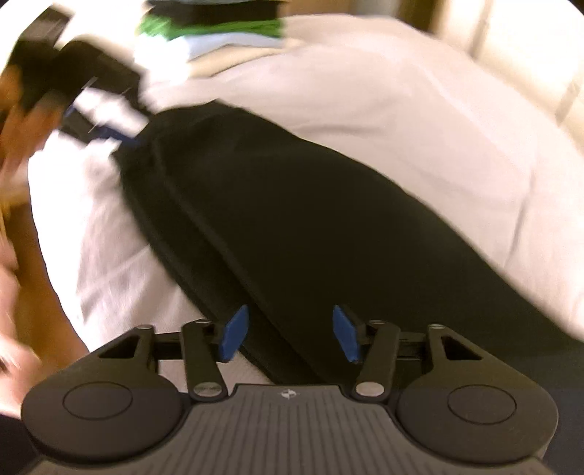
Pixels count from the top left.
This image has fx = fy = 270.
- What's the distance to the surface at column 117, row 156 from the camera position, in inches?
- approximately 9.4in
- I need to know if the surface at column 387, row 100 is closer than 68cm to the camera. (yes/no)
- yes
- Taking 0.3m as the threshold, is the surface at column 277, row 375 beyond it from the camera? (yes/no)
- no
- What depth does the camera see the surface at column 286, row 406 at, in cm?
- approximately 5.2cm
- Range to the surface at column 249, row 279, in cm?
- approximately 16.6cm
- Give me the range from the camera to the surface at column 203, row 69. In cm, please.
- approximately 38.0cm
